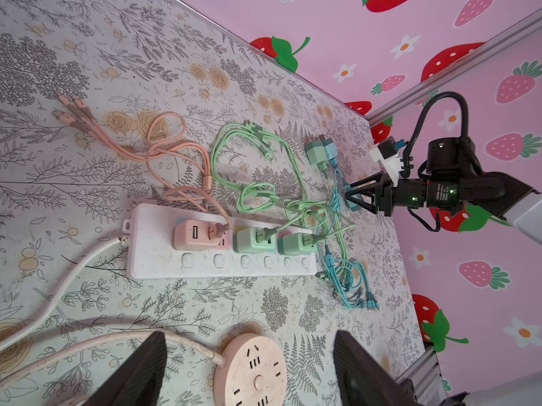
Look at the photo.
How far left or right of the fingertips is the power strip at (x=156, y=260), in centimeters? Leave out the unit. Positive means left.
10
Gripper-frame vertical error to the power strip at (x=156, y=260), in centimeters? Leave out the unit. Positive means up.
-7
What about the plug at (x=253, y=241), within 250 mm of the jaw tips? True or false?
true
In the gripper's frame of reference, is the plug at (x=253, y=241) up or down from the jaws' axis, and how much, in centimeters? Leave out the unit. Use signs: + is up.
-7
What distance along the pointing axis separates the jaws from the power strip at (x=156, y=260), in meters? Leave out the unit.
0.14
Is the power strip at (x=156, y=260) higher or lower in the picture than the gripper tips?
higher
